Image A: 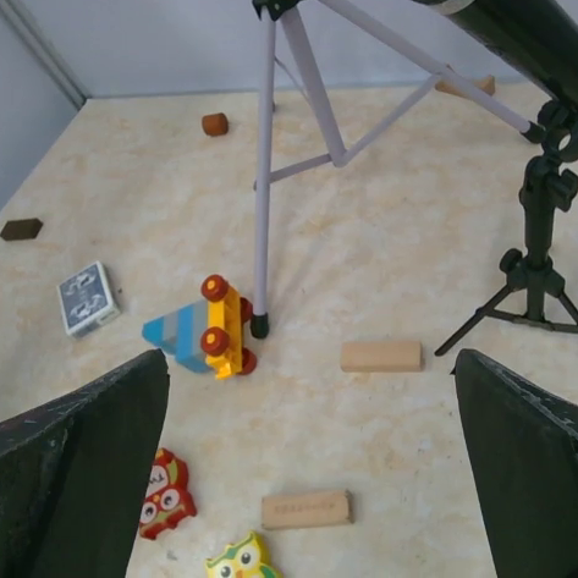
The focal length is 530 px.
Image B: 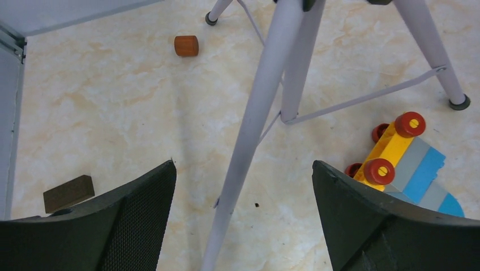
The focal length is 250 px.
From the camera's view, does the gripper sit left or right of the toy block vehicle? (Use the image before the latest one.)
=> right
